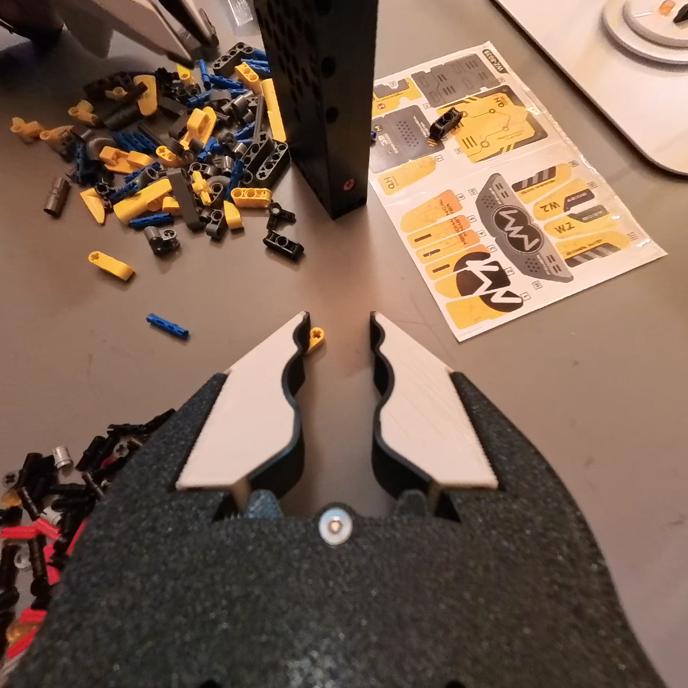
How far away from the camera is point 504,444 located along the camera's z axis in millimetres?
72

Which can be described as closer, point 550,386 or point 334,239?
point 550,386

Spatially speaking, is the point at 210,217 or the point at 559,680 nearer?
the point at 559,680

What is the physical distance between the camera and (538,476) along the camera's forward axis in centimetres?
6.5

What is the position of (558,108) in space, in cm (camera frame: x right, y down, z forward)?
(14.3, -15.7, 19.2)

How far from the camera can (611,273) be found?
0.159 m

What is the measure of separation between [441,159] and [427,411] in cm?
17.6

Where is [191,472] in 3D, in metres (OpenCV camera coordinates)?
(-0.034, 0.029, 0.065)

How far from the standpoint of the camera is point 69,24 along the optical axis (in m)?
0.172

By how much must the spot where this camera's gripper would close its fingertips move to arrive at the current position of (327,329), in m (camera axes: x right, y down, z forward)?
(-0.009, 0.007, 0.003)

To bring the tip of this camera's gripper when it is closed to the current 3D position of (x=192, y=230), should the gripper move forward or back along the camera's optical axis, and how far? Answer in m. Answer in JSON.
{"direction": "forward", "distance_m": 0.022}

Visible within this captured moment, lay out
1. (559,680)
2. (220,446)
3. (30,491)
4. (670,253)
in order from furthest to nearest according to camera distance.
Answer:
1. (670,253)
2. (30,491)
3. (220,446)
4. (559,680)

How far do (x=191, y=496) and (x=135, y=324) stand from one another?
13.5cm

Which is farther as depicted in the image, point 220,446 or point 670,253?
point 670,253

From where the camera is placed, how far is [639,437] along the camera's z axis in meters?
0.136

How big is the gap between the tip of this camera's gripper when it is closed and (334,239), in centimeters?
5.1

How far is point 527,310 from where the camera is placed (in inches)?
6.10

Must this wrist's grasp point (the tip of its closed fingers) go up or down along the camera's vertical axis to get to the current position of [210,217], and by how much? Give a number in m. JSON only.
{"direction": "up", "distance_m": 0.060}

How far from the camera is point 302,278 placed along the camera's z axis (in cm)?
16.4

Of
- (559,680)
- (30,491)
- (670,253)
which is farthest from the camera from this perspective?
(670,253)

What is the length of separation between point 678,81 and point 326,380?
30.0 centimetres

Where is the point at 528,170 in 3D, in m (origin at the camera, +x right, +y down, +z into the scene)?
(0.115, -0.108, 0.180)

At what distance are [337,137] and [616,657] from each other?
0.543 feet

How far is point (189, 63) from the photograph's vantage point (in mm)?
176

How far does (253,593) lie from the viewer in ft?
0.144

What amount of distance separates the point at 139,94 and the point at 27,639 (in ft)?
0.976

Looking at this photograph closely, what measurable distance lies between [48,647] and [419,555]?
2.18 inches
